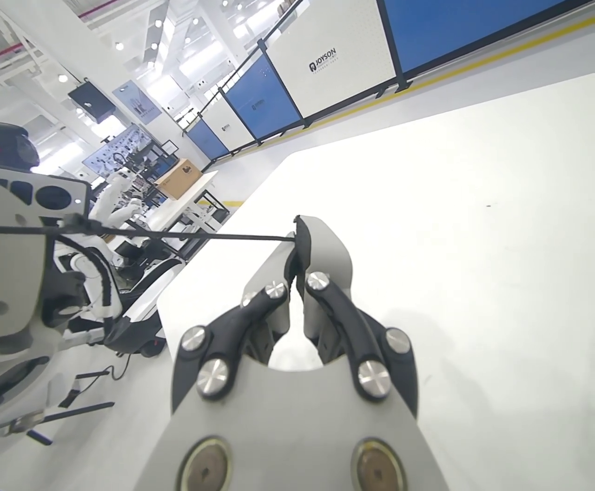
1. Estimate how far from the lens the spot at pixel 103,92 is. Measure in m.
3.8m
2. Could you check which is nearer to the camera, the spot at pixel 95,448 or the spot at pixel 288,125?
The spot at pixel 95,448
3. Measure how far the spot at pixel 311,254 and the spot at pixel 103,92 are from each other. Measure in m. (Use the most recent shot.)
5.8m
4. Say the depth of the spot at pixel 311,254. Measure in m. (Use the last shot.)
0.1m
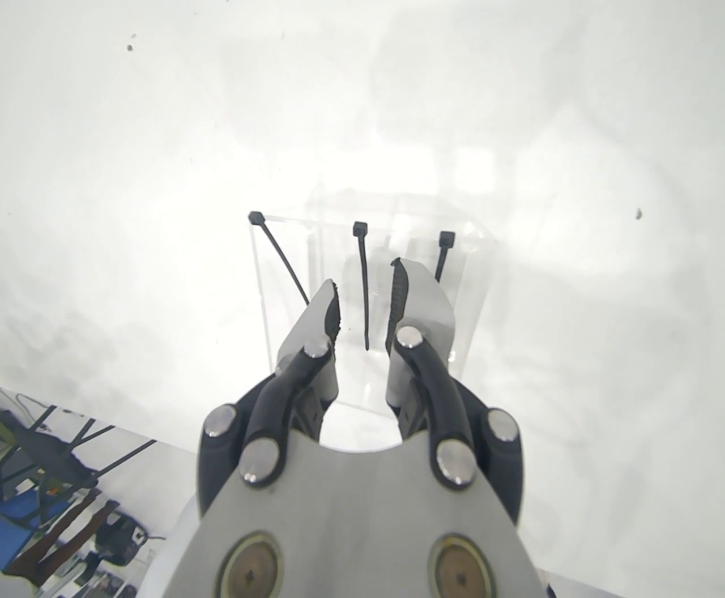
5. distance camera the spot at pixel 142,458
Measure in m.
2.2m
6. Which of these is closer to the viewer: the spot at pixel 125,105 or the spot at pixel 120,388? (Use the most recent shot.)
The spot at pixel 125,105
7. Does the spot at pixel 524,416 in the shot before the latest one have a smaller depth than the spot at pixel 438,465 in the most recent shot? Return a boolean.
False
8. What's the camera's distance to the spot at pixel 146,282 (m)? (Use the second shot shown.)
0.2m
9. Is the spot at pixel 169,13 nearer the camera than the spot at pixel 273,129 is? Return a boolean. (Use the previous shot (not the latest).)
False
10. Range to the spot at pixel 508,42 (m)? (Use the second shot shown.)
0.1m
